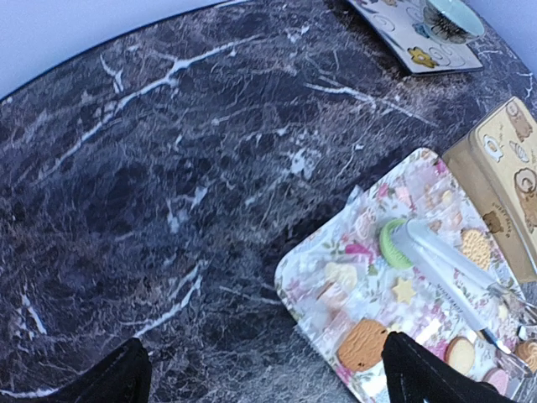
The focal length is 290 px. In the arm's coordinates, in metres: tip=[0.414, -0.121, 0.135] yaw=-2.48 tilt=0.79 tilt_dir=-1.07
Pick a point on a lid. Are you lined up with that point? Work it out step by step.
Lid: pixel (502, 140)
Where the gripper would land if it went straight down: (243, 330)
Error right in the image ≈ 0.269 m
Error up in the image ≈ 0.158 m
Image right, in the arm's axes = (cos(yaw), sin(yaw)) = (cos(-2.48), sin(-2.48)) = (-0.789, -0.614)
Image up, in the arm's axes = (-sin(yaw), cos(yaw)) = (0.614, -0.789)
Move = error right × image right + error up × image up = 0.269 × (-0.789, -0.614) + 0.158 × (0.614, -0.789) = (-0.115, -0.290) m
New position = tip + move = (0.414, -0.121) + (-0.115, -0.290) = (0.299, -0.411) m
Length of the move = √((-0.115)² + (-0.290)²) = 0.312 m
Lined up (within 0.02 m)? 0.312 ≥ 0.02, so no
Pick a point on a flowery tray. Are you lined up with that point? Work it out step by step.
Flowery tray: pixel (420, 188)
Where the gripper would land if it went straight down: (243, 330)
Error right in the image ≈ 0.166 m
Error up in the image ≈ 0.115 m
Image right, in the arm's axes = (cos(yaw), sin(yaw)) = (cos(-2.48), sin(-2.48)) = (-0.789, -0.614)
Image up, in the arm's axes = (-sin(yaw), cos(yaw)) = (0.614, -0.789)
Move = error right × image right + error up × image up = 0.166 × (-0.789, -0.614) + 0.115 × (0.614, -0.789) = (-0.060, -0.193) m
New position = tip + move = (0.414, -0.121) + (-0.060, -0.193) = (0.354, -0.314) m
Length of the move = √((-0.060)² + (-0.193)²) = 0.202 m
Lined up (within 0.02 m)? 0.202 ≥ 0.02, so no
